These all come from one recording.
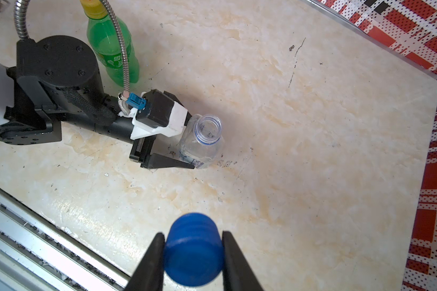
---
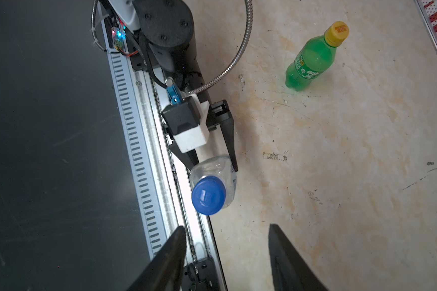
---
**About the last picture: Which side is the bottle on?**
Right.

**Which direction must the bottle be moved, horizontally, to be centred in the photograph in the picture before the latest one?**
Right.

